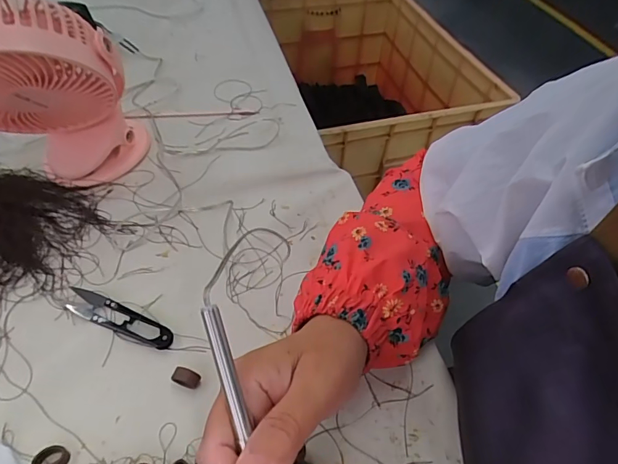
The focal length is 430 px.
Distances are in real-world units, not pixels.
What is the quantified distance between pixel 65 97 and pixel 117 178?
0.097 meters

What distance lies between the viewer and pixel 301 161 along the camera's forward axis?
1.606ft

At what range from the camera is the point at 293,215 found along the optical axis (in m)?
0.444

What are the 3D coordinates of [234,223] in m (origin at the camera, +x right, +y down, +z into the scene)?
(-0.074, -0.009, 0.432)

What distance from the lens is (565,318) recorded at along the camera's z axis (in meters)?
0.227

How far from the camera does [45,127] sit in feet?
1.364

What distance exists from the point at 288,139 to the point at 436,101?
115.5cm

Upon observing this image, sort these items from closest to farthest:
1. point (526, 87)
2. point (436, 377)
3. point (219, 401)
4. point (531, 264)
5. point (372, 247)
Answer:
point (219, 401)
point (531, 264)
point (372, 247)
point (436, 377)
point (526, 87)

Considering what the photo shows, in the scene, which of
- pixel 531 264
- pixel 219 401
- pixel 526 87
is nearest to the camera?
pixel 219 401

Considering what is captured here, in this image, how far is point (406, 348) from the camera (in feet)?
0.996

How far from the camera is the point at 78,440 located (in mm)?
306

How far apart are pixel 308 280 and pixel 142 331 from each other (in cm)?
14.4

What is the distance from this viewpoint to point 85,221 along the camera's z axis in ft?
1.369

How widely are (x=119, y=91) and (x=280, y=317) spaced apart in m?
0.256

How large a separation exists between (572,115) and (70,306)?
391 millimetres

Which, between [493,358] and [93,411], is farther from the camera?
[93,411]

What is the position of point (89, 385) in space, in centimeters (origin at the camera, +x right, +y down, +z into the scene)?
(-16.7, 11.7, 33.0)

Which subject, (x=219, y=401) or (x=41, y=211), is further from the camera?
(x=41, y=211)

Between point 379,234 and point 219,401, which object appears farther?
point 379,234

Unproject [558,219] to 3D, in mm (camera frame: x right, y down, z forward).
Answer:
(138, -7, 241)

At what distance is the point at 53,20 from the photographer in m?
0.335

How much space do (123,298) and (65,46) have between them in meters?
0.203

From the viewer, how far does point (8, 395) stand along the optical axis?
1.040 ft
